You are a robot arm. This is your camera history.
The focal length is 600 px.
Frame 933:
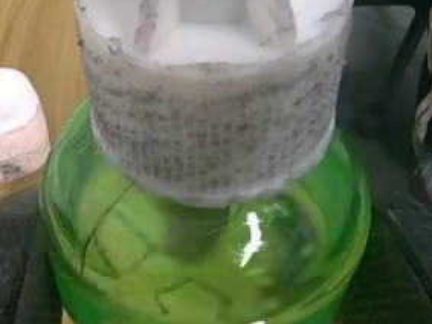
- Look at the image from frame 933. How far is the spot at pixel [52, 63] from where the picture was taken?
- 40.3 cm.
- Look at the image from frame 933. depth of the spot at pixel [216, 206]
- 6.3 cm.
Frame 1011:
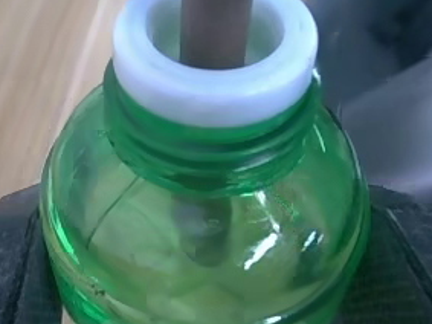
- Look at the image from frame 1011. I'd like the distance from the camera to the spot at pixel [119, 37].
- 6.5 cm.
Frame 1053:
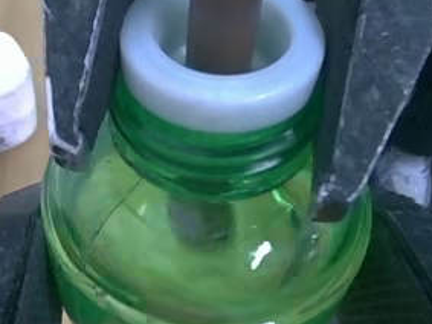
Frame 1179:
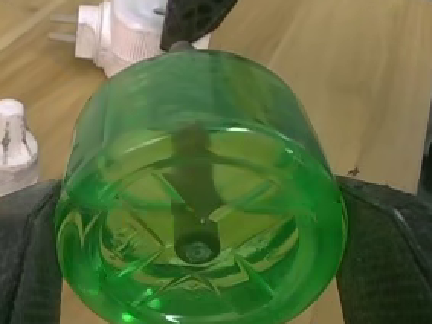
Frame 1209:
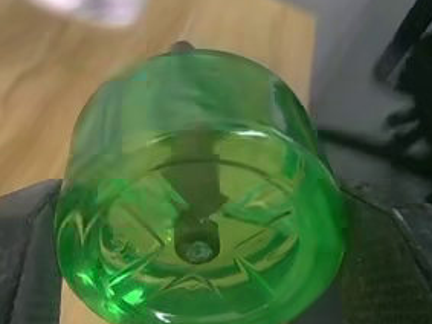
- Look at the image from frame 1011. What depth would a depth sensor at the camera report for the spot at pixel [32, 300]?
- 6.8 cm.
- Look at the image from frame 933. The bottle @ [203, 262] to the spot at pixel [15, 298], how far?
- 2.1 cm.
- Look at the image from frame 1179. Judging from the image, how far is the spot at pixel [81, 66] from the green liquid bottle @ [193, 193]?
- 27.0 cm.
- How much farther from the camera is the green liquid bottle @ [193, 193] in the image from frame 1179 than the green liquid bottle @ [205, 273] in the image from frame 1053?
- 2.1 cm.
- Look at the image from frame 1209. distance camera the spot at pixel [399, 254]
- 7.7 cm.
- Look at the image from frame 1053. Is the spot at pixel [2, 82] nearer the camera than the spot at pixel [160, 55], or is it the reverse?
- The spot at pixel [160, 55].
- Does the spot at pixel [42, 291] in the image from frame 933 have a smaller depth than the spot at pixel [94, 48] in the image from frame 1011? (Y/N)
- Y.
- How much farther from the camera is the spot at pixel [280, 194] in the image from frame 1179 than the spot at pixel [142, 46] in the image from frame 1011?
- 2.4 cm.
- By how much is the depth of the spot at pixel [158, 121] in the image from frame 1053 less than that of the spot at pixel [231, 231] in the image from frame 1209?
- 3.0 cm.
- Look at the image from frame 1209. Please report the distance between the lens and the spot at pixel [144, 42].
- 40.7 cm.
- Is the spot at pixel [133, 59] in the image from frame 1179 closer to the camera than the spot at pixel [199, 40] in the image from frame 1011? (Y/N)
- N.
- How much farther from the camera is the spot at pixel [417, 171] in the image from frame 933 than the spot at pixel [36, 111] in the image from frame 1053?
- 80.4 cm.
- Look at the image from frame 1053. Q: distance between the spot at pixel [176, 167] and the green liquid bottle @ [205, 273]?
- 1.3 cm.
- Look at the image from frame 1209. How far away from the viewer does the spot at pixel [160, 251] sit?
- 9.1 cm.
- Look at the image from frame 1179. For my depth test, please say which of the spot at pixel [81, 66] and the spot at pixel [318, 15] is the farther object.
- The spot at pixel [318, 15].
